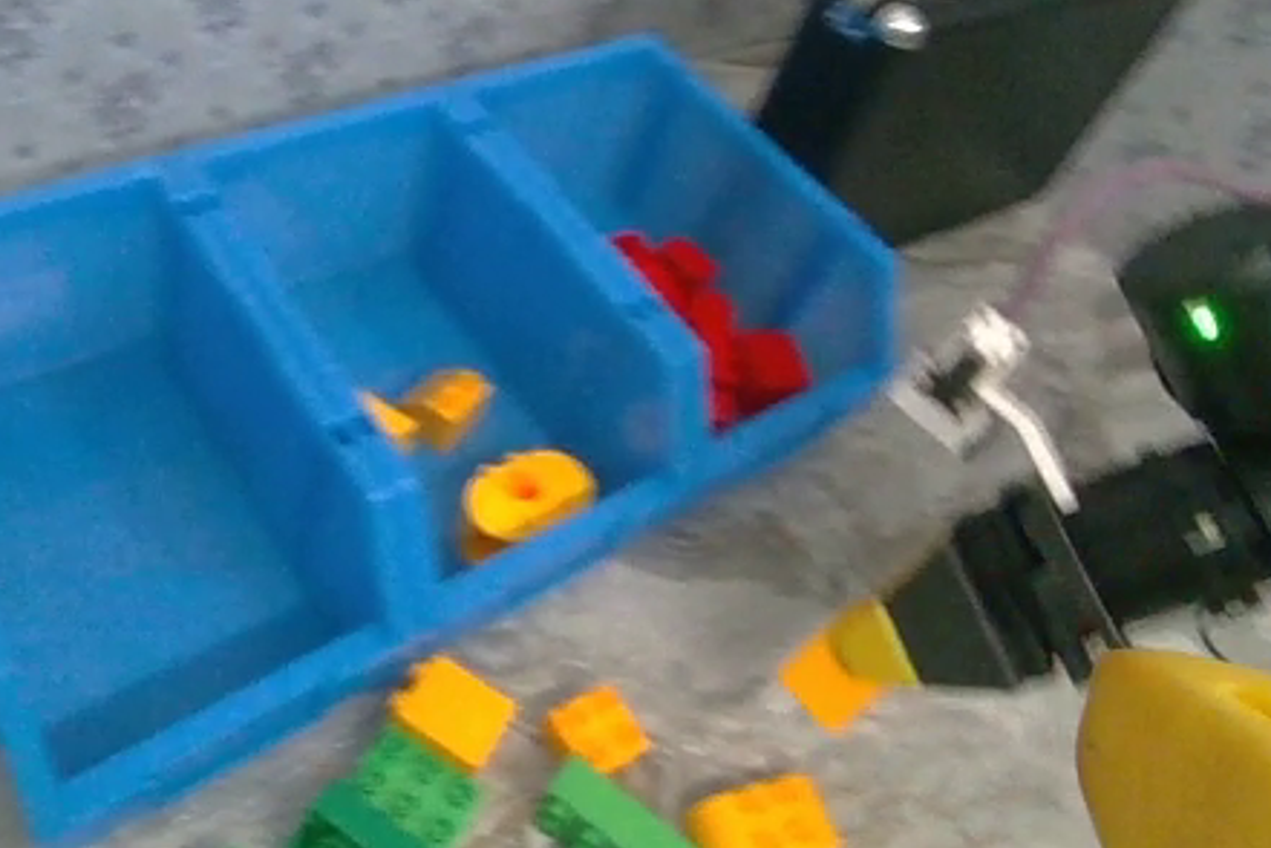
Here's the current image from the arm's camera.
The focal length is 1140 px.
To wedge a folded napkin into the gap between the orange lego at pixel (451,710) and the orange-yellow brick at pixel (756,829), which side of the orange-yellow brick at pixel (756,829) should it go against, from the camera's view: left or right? left
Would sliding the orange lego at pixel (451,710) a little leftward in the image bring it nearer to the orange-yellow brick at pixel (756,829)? no
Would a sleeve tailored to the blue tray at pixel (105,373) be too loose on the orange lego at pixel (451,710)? yes
